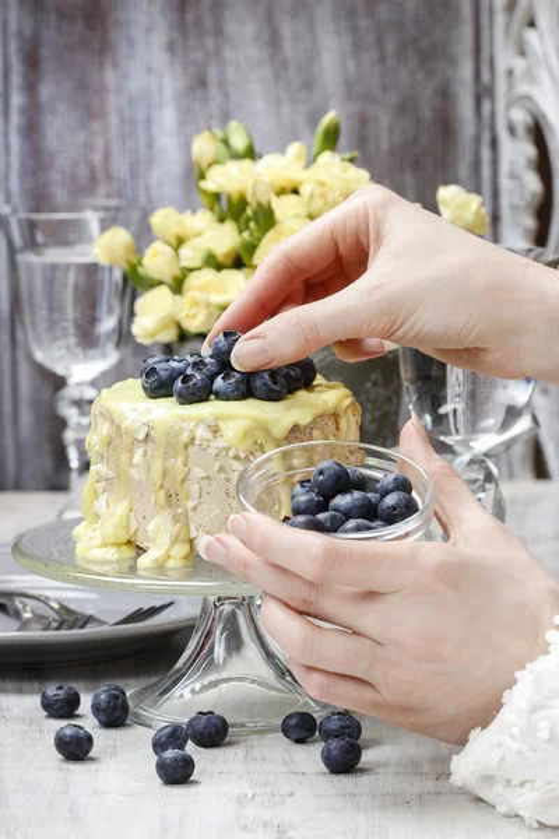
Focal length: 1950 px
Of the two, the yellow freesia bouquet at pixel x=241, y=225 and the glass cake stand at pixel x=211, y=648, the farther is the yellow freesia bouquet.
Measured along its longest side, the bowl of blueberries at pixel x=340, y=491 is about 10 cm.
End to end, the glass cake stand at pixel x=211, y=648 spans about 19 cm.
The span of the cake at pixel x=186, y=463 along its longest direction is 16 cm.
The physical length of the glass bowl at pixel x=299, y=467 comes to roughly 10 cm.
